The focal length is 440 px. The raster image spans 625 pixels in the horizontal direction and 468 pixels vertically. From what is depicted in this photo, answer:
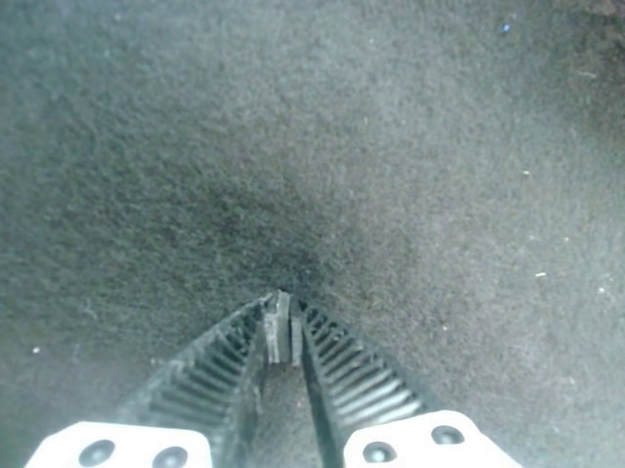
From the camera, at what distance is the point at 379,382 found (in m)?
0.095

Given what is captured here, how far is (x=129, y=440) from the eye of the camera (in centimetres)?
7.2

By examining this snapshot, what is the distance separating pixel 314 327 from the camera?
114 millimetres

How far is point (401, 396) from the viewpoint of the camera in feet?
0.298

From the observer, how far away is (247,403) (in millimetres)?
94

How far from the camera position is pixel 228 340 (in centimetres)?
10.6

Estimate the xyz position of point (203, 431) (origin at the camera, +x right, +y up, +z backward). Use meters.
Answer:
(-0.022, -0.036, -0.080)

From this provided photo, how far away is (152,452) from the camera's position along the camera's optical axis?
70mm

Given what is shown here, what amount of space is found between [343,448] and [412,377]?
0.023 meters

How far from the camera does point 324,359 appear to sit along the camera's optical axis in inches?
4.01

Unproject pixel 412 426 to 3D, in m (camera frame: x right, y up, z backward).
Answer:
(0.015, -0.034, -0.078)

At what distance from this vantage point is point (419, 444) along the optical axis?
0.245 ft

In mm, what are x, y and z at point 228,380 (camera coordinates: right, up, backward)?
(-21, -31, -94)
